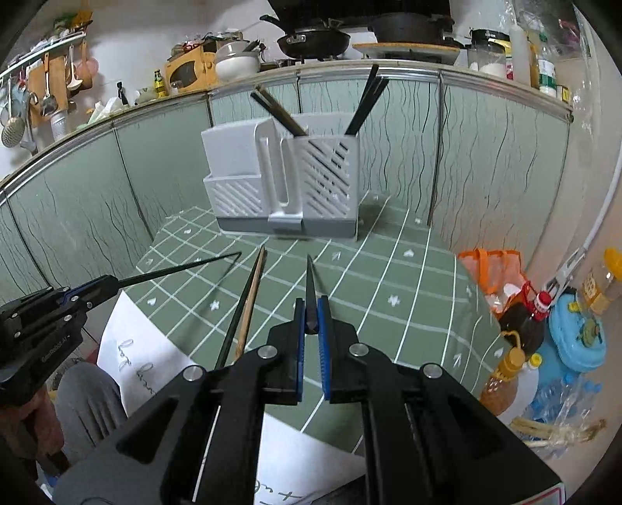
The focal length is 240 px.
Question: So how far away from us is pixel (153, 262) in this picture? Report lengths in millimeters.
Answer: 410 millimeters.

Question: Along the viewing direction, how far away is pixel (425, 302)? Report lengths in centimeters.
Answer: 29.2 centimeters.

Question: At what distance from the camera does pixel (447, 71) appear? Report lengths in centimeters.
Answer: 48.5 centimeters.

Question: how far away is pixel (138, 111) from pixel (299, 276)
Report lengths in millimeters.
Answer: 933 millimeters.

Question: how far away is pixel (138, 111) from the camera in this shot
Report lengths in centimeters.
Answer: 64.9 centimeters.

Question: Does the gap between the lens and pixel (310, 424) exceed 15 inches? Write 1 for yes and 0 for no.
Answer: 0

